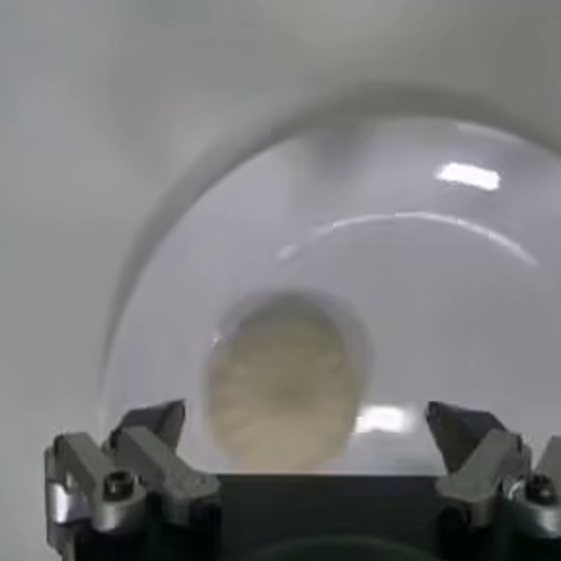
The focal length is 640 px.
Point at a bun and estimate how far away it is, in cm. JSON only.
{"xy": [283, 382], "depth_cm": 34.4}
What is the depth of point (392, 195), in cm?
34.3
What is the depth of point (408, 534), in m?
0.143
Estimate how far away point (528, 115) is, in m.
0.355
